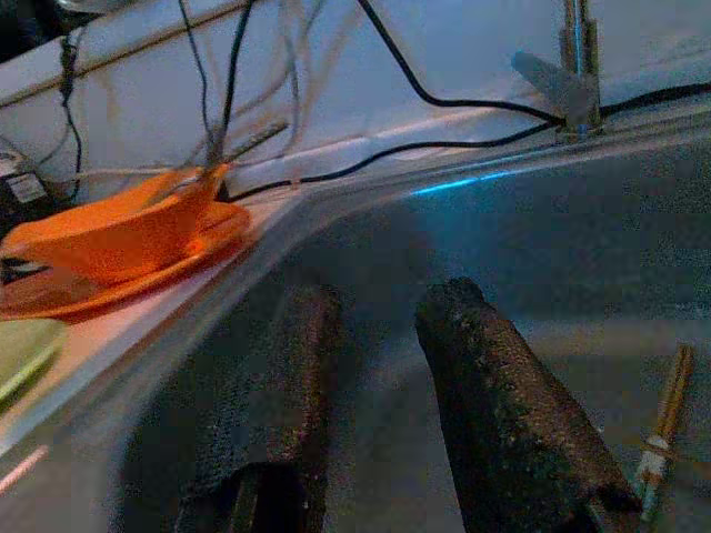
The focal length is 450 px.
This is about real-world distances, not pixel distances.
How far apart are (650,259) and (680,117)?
109 mm

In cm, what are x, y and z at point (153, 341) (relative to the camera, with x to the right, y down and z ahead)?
(-11.3, 4.4, 24.9)

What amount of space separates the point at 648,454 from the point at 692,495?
1.19 inches

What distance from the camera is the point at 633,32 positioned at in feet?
1.204

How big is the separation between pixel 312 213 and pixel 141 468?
0.866 feet

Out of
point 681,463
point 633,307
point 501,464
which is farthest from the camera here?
point 633,307

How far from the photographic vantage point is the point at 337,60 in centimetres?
43.3

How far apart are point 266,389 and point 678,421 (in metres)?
0.352

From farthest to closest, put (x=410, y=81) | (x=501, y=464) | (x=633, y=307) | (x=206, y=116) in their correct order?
(x=206, y=116) > (x=410, y=81) > (x=633, y=307) > (x=501, y=464)

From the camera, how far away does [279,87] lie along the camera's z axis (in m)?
0.461

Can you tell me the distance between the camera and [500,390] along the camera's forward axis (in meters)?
0.065

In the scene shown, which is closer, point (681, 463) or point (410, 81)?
point (681, 463)

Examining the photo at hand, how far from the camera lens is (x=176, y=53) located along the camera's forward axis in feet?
1.559

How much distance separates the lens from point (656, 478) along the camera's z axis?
0.276 metres

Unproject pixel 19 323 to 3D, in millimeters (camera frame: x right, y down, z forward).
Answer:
(-224, 41, 295)

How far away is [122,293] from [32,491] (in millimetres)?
178

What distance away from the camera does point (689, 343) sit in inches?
13.48

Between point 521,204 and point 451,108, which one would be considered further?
point 451,108

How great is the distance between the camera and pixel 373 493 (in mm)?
310

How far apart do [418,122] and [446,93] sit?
0.039 meters

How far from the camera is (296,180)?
0.506 meters

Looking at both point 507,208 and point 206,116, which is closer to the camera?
point 507,208

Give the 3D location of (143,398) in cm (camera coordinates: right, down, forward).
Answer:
(-9.7, 6.3, 20.4)
